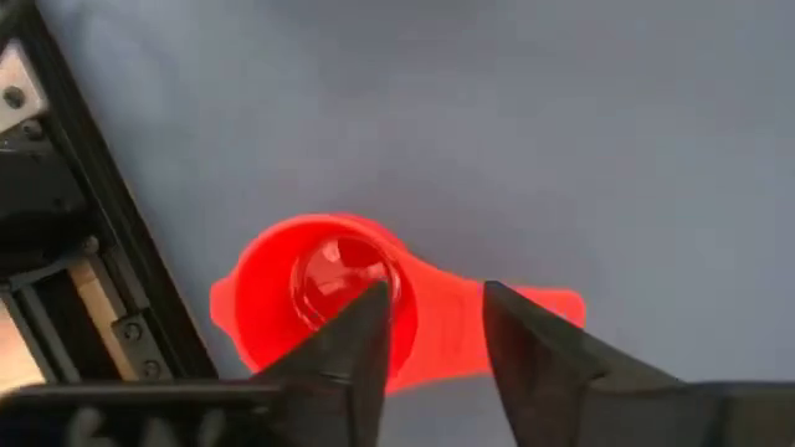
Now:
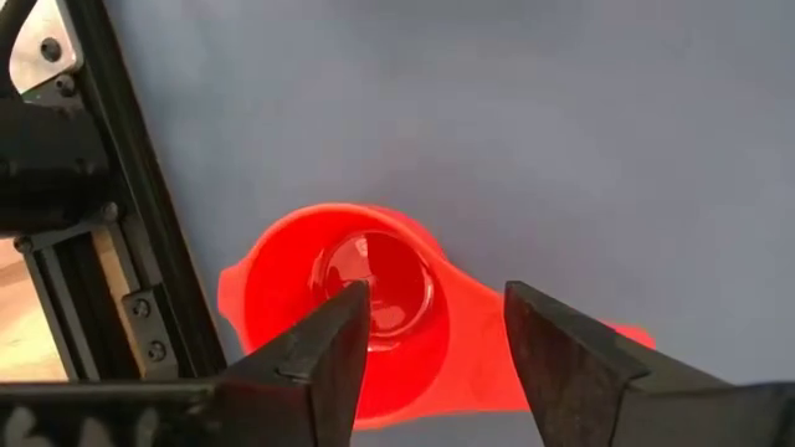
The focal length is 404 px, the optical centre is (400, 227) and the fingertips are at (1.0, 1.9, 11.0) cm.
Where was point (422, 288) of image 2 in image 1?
[391, 283]
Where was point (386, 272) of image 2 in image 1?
[357, 272]
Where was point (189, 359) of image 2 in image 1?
[182, 372]
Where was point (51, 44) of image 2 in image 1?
[14, 91]
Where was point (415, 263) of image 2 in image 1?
[384, 261]
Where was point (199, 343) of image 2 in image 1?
[190, 357]
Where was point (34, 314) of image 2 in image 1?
[15, 352]
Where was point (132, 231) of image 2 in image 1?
[113, 261]
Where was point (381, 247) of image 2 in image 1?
[350, 249]
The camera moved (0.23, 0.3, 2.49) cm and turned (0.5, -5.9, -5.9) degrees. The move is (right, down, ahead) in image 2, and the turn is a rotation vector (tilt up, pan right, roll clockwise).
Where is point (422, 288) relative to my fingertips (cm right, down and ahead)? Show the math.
Match in image 1: (391, 283)
Lens distortion: small
Without the rotation = (391, 283) rotated by (-0.5, 5.9, 5.9) degrees = (427, 288)
Shift in x = 427 - 422 = 5 px, too small to triangulate
Estimated depth: about 16.1 cm
Right of the camera = (x - centre x) * depth / focal length = (422 - 400) * 16.1 / 404 = 0.9 cm
Down from the camera = (y - centre y) * depth / focal length = (288 - 227) * 16.1 / 404 = 2.4 cm
Offset = (right, down, depth) - fingertips = (0.9, 2.4, 16.1) - (1.0, 1.9, 11.0) = (-0.1, 0.5, 5.1) cm
Between the fingers? no
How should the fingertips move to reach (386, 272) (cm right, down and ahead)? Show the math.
Match in image 1: (357, 272)
Lens distortion: small
Without the rotation = (357, 272) rotated by (-0.5, 5.9, 5.9) degrees = (394, 273)
Shift in x = 394 - 386 = 8 px, too small to triangulate
Estimated depth: about 16.3 cm
Right of the camera = (x - centre x) * depth / focal length = (386 - 400) * 16.3 / 404 = -0.6 cm
Down from the camera = (y - centre y) * depth / focal length = (272 - 227) * 16.3 / 404 = 1.8 cm
Offset = (right, down, depth) - fingertips = (-0.6, 1.8, 16.3) - (1.0, 1.9, 11.0) = (-1.6, -0.1, 5.3) cm
Between the fingers? no
